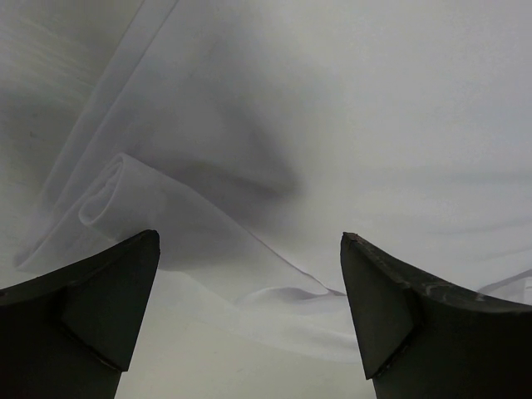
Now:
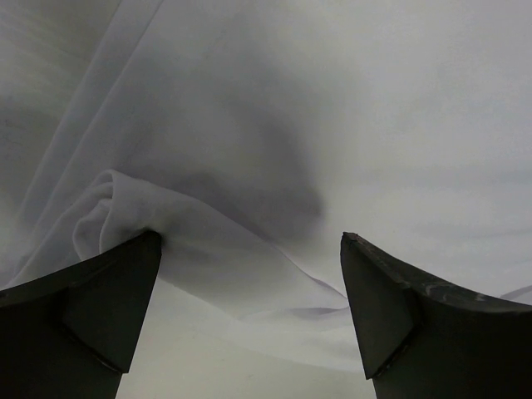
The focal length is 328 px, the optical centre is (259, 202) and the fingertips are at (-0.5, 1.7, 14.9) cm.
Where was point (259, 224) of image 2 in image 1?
[245, 216]
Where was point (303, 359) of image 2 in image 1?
[290, 348]
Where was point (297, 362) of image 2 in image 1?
[284, 351]
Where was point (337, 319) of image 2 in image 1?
[316, 306]
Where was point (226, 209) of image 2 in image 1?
[215, 199]
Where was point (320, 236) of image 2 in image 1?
[299, 226]
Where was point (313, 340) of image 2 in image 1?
[298, 328]
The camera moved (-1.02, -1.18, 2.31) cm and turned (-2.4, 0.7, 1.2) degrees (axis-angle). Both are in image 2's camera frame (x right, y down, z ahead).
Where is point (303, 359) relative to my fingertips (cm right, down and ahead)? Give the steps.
In image 1: (290, 348)
Lens distortion: small
With the camera's turn undone = (290, 348) rotated by (2.4, -0.7, -1.2) degrees = (288, 331)
Disparity in y = 331 - 359 = -28 px
Pixels from centre = 331 - 202 = 129 px
Depth = (focal length * move down - pixels from centre * move ahead) / disparity = (328 * (-1.18) - 129 * 2.31) / (-28) = (-387.04 - 297.99) / (-28) = -685.03 / (-28) = 24.5 cm
Right of the camera = (x - centre x) * depth / focal length = (303 - 259) * 24.5 / 328 = 3.3 cm
Down from the camera = (y - centre y) * depth / focal length = (359 - 202) * 24.5 / 328 = 11.7 cm
Offset = (right, down, depth) - fingertips = (3.3, 11.7, 24.5) - (-0.5, 1.7, 14.9) = (3.8, 10.0, 9.6) cm
Is that point where the fingertips would close? no
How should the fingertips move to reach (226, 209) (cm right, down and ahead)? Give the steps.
In image 1: (215, 199)
Lens distortion: small
With the camera's turn undone = (215, 199) rotated by (2.4, -0.7, -1.2) degrees = (211, 186)
Disparity in y = 186 - 209 = -23 px
Pixels from centre = 186 - 202 = -16 px
Depth = (focal length * move down - pixels from centre * move ahead) / disparity = (328 * (-1.18) - (-16) * 2.31) / (-23) = (-387.04 - (-36.96)) / (-23) = -350.08 / (-23) = 15.2 cm
Right of the camera = (x - centre x) * depth / focal length = (226 - 259) * 15.2 / 328 = -1.5 cm
Down from the camera = (y - centre y) * depth / focal length = (209 - 202) * 15.2 / 328 = 0.3 cm
Offset = (right, down, depth) - fingertips = (-1.5, 0.3, 15.2) - (-0.5, 1.7, 14.9) = (-1.0, -1.4, 0.3) cm
Is that point where the fingertips would close? maybe
